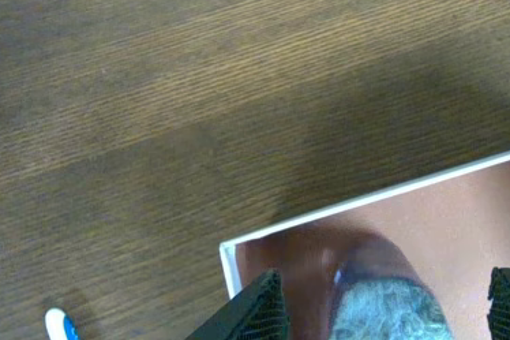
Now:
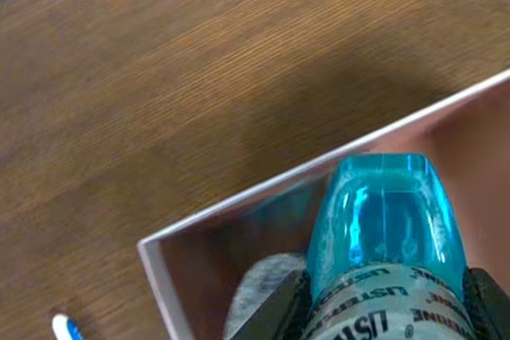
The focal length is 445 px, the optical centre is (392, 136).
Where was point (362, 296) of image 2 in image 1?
moved
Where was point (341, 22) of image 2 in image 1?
[432, 19]
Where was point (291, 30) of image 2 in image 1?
[375, 18]
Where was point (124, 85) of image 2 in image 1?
[172, 46]
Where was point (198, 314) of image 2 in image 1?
hidden
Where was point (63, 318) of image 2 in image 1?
[60, 314]
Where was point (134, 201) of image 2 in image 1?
[166, 184]
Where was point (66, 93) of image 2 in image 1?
[99, 44]
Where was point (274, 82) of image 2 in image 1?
[350, 72]
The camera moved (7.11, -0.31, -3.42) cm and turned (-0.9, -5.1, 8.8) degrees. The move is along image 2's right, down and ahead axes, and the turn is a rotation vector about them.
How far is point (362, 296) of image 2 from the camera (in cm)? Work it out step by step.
Same point in image 1: it moved, so can't triangulate
Estimated depth ≈ 7.4 cm
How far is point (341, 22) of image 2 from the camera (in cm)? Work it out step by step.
Same point in image 1: (432, 19)
Lens distortion: small
With the camera's turn undone = (432, 19) rotated by (0.9, 5.1, -8.8) degrees = (453, 2)
Disparity in x = 453 - 341 = 112 px
Pixels from centre = 453 - 392 = 61 px
Depth = (focal length * move right - pixels from centre * move ahead) / disparity = (445 * 7.11 - 61 * (-3.42)) / 112 = (3163.95 - (-208.62)) / 112 = 3372.57 / 112 = 30.1 cm
